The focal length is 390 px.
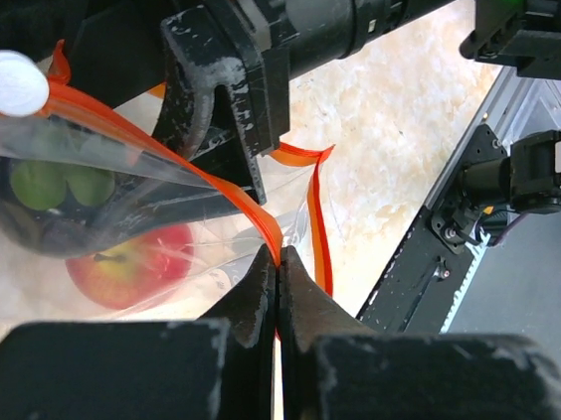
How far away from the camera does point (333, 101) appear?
444 mm

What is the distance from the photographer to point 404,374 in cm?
3.1

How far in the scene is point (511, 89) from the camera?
61.5cm

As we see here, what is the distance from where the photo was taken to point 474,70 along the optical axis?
1.895 feet

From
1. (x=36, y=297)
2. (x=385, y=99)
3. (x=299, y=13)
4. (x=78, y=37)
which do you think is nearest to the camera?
(x=299, y=13)

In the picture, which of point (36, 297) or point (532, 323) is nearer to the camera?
point (36, 297)

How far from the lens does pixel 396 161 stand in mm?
485

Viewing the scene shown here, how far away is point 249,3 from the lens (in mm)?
103

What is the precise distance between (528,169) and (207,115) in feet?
1.448

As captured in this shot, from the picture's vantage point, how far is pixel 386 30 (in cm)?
15.7

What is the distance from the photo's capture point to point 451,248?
51.4 cm

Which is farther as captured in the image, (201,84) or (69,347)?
(201,84)

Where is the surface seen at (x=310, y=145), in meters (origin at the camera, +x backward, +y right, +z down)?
(-0.424, 0.033, -0.071)

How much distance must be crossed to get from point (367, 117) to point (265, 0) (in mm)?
383

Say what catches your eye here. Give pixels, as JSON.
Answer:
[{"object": "zipper", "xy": [318, 215]}]

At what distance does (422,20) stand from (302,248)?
366 millimetres

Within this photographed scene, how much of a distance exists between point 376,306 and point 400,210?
0.121m

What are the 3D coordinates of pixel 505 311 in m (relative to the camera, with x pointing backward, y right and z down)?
(-0.569, 0.330, 0.149)
